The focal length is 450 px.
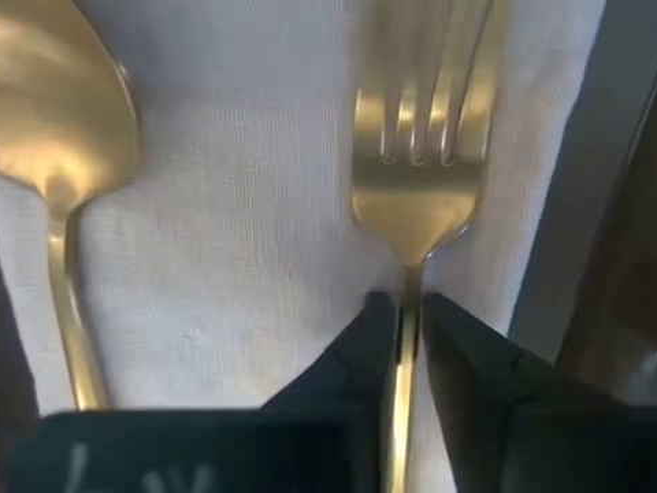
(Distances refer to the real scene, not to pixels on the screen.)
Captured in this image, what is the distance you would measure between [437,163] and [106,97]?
0.063 meters

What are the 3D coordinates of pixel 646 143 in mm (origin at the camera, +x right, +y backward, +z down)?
(66, -85, -21)

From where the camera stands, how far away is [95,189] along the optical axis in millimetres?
92

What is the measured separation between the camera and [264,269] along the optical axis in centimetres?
10.0

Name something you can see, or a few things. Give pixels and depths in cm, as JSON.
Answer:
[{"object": "gold spoon", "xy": [23, 96], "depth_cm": 8.4}, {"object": "gold fork", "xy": [420, 152], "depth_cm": 8.6}]

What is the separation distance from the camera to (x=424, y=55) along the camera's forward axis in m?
0.079

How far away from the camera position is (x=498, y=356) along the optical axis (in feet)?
0.232

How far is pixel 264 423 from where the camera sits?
0.035 m

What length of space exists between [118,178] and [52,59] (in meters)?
0.023

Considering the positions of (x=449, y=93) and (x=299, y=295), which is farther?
(x=299, y=295)

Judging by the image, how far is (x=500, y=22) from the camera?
7.8cm

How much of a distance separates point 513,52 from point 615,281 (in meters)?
0.059

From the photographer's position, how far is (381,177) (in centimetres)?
8.8

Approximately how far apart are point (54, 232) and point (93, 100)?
1.21 inches

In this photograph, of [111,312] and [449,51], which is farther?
[111,312]

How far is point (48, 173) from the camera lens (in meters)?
0.091

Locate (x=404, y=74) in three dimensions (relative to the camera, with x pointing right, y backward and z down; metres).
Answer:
(0.014, -0.080, -0.031)
